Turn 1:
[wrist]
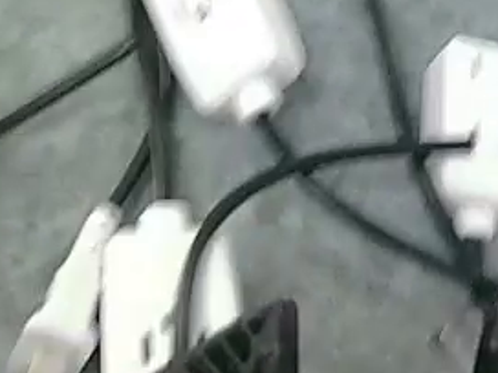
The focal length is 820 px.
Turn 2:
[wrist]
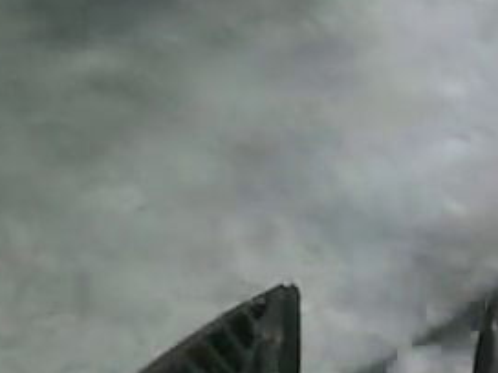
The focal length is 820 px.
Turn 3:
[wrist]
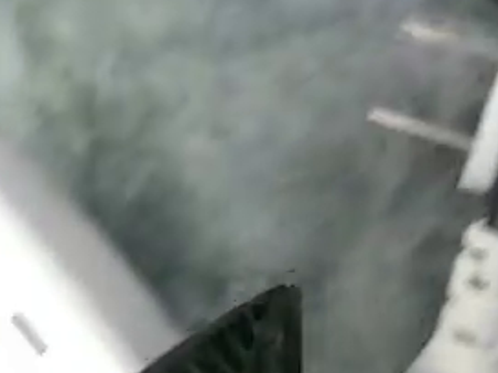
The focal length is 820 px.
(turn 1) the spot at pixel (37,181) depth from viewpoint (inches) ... 8.6
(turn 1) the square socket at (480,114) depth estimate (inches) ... 9.0
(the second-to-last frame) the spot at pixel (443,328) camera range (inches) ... 6.3
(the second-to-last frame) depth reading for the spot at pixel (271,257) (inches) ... 6.4
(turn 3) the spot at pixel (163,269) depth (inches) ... 5.2
